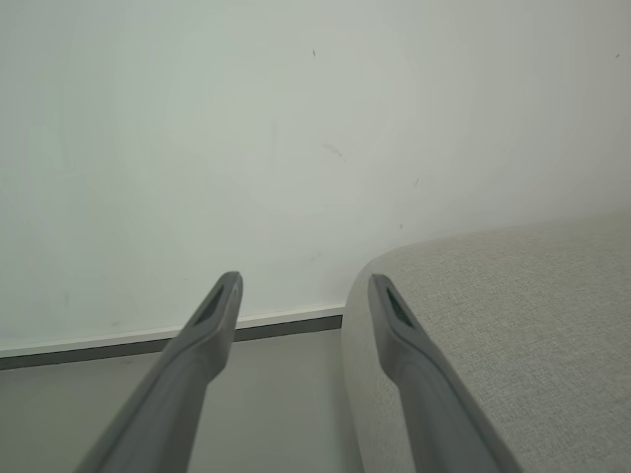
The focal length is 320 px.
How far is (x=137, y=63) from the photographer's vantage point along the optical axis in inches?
21.10

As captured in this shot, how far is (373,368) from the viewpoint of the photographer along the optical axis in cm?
32.4

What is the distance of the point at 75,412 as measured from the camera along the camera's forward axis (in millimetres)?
639

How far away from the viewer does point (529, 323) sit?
10.57 inches

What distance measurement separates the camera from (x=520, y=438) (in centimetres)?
19.7

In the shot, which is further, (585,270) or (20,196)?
(20,196)

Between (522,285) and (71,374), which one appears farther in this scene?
(71,374)

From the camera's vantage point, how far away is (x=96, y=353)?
0.769 m

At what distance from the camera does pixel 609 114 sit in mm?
617

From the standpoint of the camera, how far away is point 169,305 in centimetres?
73.2

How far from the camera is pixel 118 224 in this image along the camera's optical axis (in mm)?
644

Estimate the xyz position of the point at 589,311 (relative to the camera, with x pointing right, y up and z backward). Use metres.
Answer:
(0.230, -0.062, -0.264)

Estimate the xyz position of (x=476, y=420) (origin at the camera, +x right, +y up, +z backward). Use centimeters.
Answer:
(3.1, -3.5, -5.9)

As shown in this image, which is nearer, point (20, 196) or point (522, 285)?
point (522, 285)

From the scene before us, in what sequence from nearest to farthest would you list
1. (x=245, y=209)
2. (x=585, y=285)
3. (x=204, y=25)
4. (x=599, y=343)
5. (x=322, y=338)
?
(x=599, y=343) → (x=585, y=285) → (x=204, y=25) → (x=245, y=209) → (x=322, y=338)

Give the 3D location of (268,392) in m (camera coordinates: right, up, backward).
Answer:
(-0.100, -0.326, -0.647)

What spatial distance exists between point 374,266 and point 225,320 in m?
0.374

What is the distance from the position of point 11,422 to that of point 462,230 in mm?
1067

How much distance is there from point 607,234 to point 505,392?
0.262 m

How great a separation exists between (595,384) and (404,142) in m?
0.498

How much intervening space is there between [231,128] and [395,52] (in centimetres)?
30.7

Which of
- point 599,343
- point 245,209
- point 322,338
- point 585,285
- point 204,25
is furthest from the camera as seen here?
point 322,338

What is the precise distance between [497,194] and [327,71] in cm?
42.1
